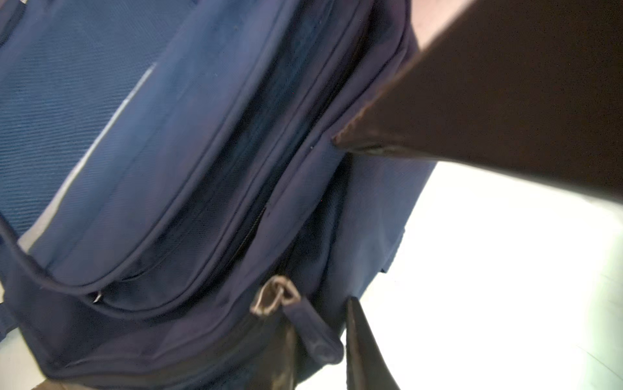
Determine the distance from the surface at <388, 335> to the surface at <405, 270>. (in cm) 3.9
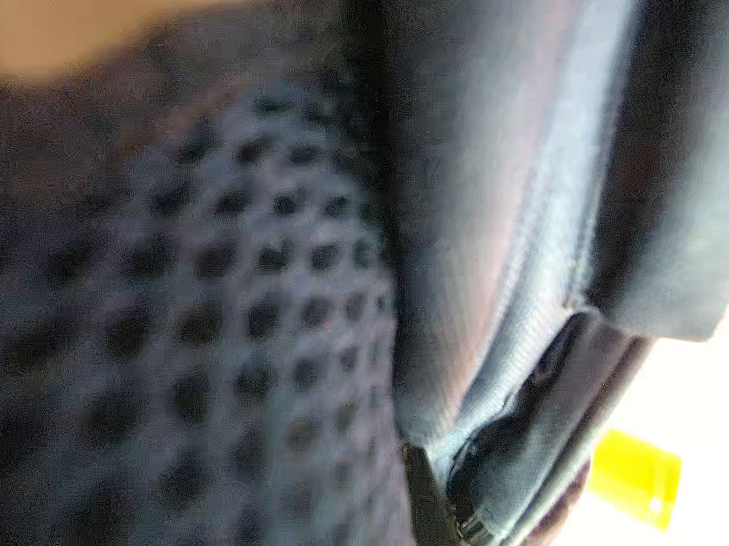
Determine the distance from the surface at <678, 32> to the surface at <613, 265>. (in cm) 3.7
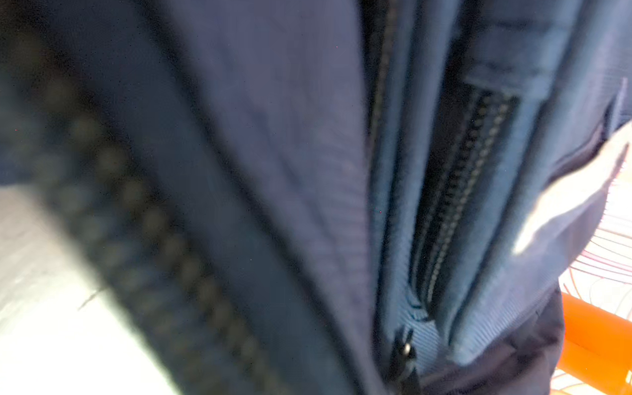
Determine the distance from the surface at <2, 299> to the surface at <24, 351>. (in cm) 1.5
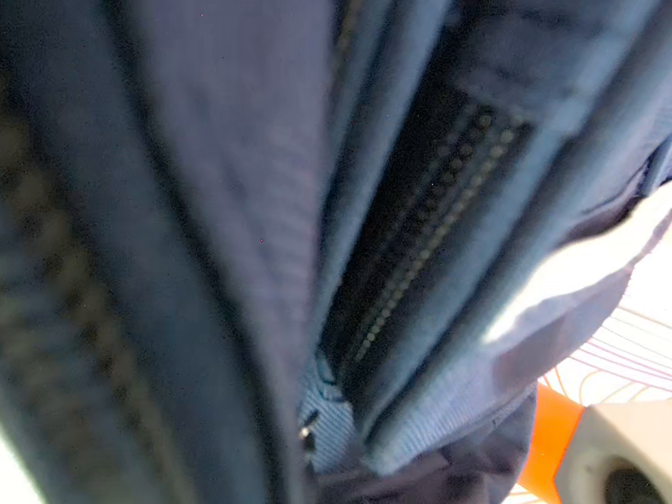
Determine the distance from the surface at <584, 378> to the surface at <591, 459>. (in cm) 78.4
